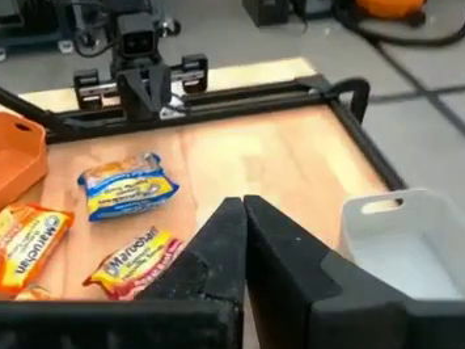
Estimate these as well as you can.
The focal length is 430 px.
<question>The blue Maruchan packet less wide than 25 cm? Return JSON.</question>
<answer>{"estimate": true}</answer>
<question>how far away is the blue Maruchan packet from the camera in this shot
Give it in centimeters. Return JSON.</question>
<answer>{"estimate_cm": 64}</answer>
<question>Could you estimate how far the white bin is from the camera, in centimeters? Return JSON.</question>
<answer>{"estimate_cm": 57}</answer>
